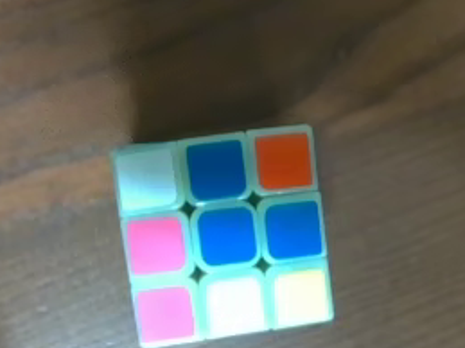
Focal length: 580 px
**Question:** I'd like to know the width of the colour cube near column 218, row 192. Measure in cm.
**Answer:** Something like 5.5 cm.

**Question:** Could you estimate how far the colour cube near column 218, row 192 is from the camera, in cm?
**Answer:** 15.9 cm from the camera.

